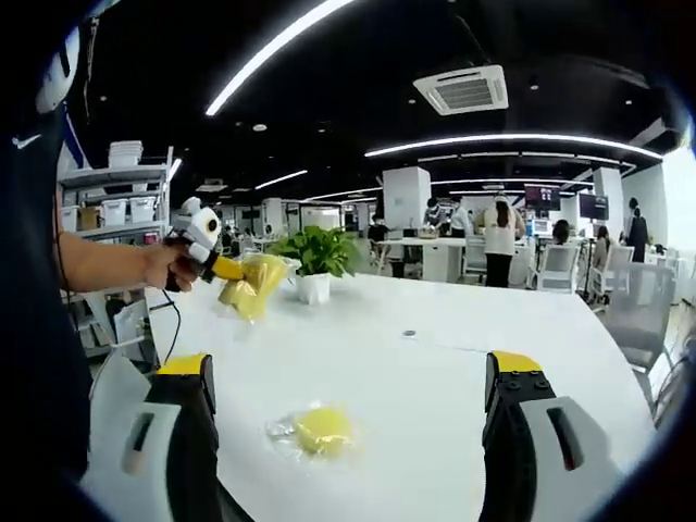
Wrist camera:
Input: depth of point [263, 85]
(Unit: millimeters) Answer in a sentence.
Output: In this image, the depth of point [263, 85] is roughly 1962 millimeters.
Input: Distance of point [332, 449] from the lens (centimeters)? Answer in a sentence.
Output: The estimated depth of point [332, 449] from the camera is 24.7 centimeters.
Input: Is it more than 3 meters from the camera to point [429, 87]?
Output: no
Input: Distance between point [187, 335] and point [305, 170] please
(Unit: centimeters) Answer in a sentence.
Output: Measured in 3D, the distance from point [187, 335] to point [305, 170] is 506.5 centimeters.
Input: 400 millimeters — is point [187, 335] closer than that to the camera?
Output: no
